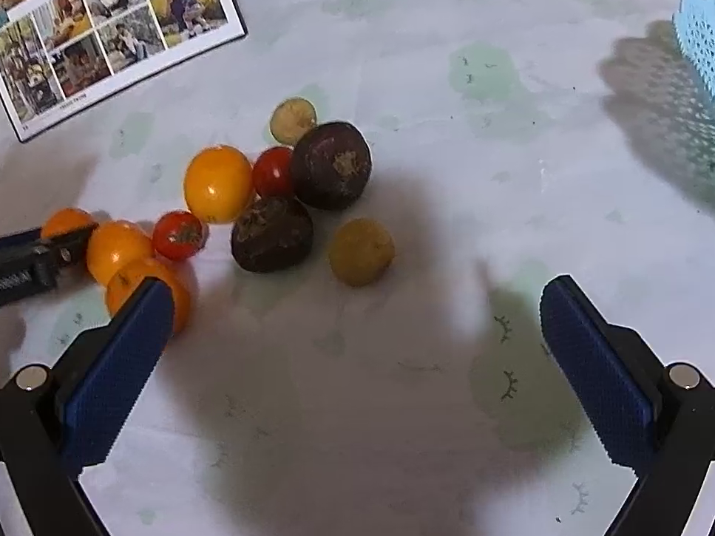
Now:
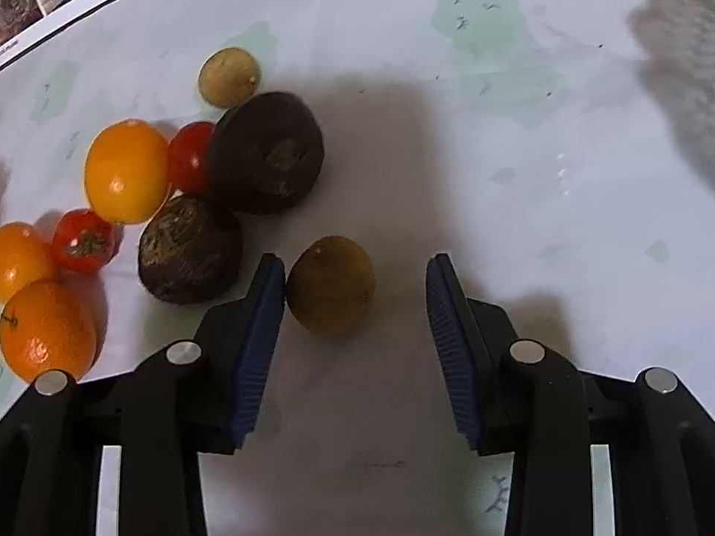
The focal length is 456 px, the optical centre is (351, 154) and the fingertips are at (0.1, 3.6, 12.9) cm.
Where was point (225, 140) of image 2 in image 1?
[299, 157]
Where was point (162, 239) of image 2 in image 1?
[255, 220]
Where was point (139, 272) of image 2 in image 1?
[231, 251]
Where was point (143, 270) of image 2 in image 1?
[236, 246]
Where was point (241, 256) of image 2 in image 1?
[312, 238]
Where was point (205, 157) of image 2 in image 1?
[285, 169]
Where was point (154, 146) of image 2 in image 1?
[241, 163]
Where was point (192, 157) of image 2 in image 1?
[274, 170]
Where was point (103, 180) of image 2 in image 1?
[201, 187]
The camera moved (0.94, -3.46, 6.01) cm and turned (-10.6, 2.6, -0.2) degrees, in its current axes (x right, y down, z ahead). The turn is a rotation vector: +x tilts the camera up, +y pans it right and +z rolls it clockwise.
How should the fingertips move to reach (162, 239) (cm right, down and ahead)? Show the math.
In image 1: (255, 220)
Lens distortion: large, but it mostly cancels out here
With the camera's turn undone = (255, 220) rotated by (10.6, -2.6, 0.2) degrees = (234, 135)
Disparity in y = 135 − 239 = -104 px
Pixels from centre = 135 − 154 = -19 px
Depth = (focal length × move down − pixels from centre × move ahead) / disparity = (456 × (-3.46) − (-19) × 6.01) / (-104) = (-1577.76 − (-114.19)) / (-104) = -1463.57 / (-104) = 14.1 cm
Right of the camera ≈ -6.3 cm
Down from the camera ≈ 2.8 cm
From the fingertips = (right, down, depth) − fingertips = (-6.3, 2.8, 14.1) − (0.1, 3.6, 12.9) = (-6.4, -0.8, 1.2) cm
Would the fingertips close on that exact spot? no
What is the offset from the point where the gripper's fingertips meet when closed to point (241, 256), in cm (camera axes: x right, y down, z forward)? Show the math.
In image 1: (312, 238)
Lens distortion: small
With the camera's turn undone = (312, 238) rotated by (10.6, -2.6, 0.2) degrees = (292, 153)
Disparity in y = 153 − 256 = -103 px
Pixels from centre = 153 − 154 = -1 px
Depth = (focal length × move down − pixels from centre × move ahead) / disparity = (456 × (-3.46) − (-1) × 6.01) / (-103) = (-1577.76 − (-6.01)) / (-103) = -1571.75 / (-103) = 15.3 cm
Right of the camera ≈ -3.8 cm
Down from the camera ≈ 3.5 cm
From the fingertips = (right, down, depth) − fingertips = (-3.8, 3.5, 15.3) − (0.1, 3.6, 12.9) = (-3.9, -0.1, 2.4) cm
Would the fingertips close on that exact spot? no
